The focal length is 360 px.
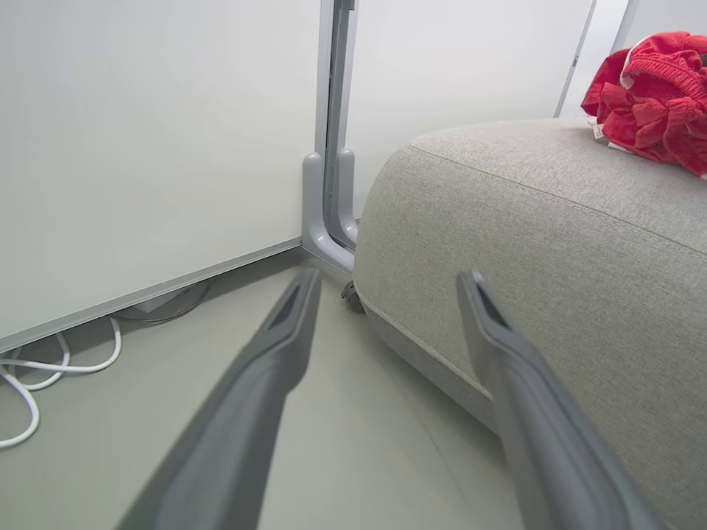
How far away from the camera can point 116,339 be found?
55.7 cm

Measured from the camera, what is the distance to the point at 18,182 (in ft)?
1.293

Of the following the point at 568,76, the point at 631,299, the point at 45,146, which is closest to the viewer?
the point at 631,299

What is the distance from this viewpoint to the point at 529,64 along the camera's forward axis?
0.966 meters

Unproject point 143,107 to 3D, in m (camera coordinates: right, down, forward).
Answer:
(-0.242, -0.184, 0.437)

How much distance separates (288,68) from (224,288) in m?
0.391

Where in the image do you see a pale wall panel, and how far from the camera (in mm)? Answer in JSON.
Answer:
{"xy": [113, 146], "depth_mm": 437}

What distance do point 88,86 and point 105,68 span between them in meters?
0.027

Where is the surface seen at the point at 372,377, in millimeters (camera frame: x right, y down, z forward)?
(29, 165, 528)

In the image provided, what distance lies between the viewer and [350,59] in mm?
593

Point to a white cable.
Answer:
[25,369]

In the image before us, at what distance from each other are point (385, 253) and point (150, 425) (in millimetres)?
347

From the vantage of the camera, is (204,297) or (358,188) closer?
(204,297)

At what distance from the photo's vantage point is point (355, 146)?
2.298 ft

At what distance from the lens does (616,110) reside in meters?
0.335

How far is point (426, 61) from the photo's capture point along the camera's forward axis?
706mm

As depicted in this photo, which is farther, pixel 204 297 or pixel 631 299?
pixel 204 297

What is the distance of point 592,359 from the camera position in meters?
0.268

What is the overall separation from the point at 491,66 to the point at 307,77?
556 millimetres
